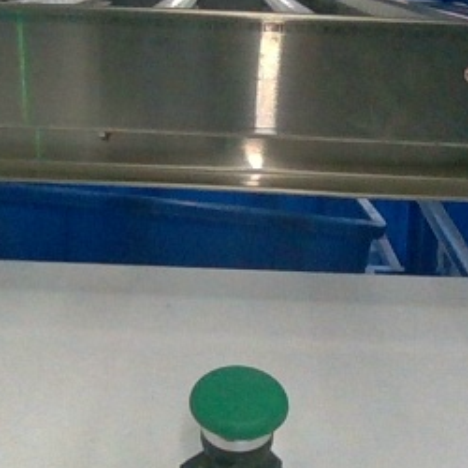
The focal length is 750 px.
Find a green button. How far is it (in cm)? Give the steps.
Pixel: (240, 405)
Edges: (190, 404), (287, 404)
Apparent size = 287 − 190 = 97 px
Real size ≈ 3.7 cm
Distance from the camera = focal length × real size ÷ apparent size = 750 × 3.7 ÷ 97 = 28.6 cm
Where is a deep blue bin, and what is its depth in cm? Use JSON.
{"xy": [141, 227], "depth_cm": 78.5}
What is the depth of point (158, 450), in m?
0.368
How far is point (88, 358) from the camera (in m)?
0.427
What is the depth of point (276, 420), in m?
0.282
